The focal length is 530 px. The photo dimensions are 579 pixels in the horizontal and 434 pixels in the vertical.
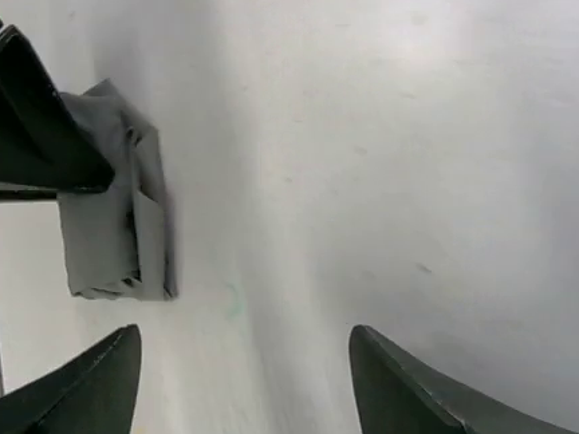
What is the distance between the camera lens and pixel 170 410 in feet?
0.76

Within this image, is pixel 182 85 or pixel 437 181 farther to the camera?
pixel 182 85

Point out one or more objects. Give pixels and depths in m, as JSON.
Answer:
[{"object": "roll", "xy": [121, 208], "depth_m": 0.233}]

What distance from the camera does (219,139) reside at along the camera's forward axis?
21.6cm

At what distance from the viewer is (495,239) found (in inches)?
5.87

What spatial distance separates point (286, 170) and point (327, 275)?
41 mm

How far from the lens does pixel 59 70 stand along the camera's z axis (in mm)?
298

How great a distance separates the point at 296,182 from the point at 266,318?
5.2cm

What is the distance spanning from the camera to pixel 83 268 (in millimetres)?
231

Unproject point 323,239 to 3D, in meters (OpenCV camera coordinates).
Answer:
(0.011, 0.008, 0.184)

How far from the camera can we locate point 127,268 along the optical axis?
8.98 inches

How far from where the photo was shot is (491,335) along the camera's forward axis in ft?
0.49

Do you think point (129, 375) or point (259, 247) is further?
point (259, 247)

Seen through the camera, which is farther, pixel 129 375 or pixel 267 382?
pixel 267 382

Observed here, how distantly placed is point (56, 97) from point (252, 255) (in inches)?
4.08

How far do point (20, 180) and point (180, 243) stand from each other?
0.07 metres

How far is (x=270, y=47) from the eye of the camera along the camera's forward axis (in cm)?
20.0

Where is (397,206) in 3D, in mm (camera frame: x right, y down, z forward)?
(33, -3, 167)
